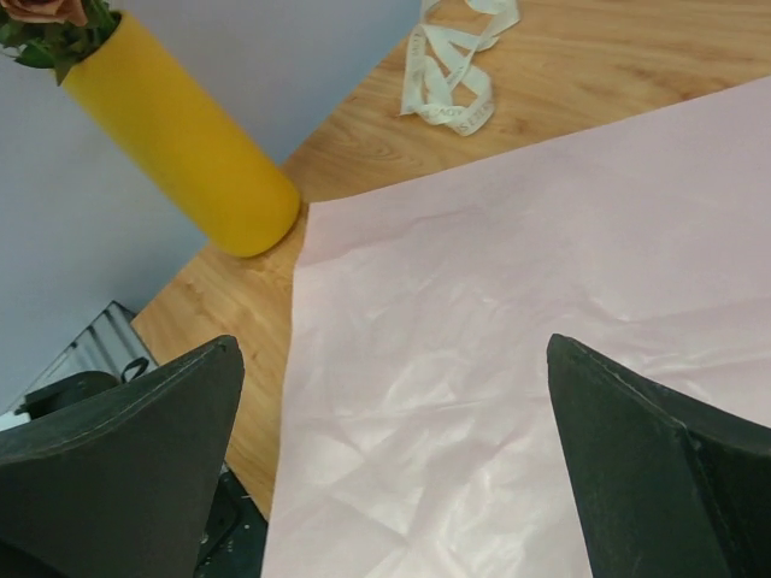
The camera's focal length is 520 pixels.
(1) Under 26 centimetres from my fingertips to the paper at (686, 235)?
Solution: No.
(2) Does the TCP fall short of the vase at (131, 87) after 20 centimetres along its heading?
Solution: Yes.
(3) Do I correct left or right to get aligned with the vase at (131, 87)?
Solution: Left.
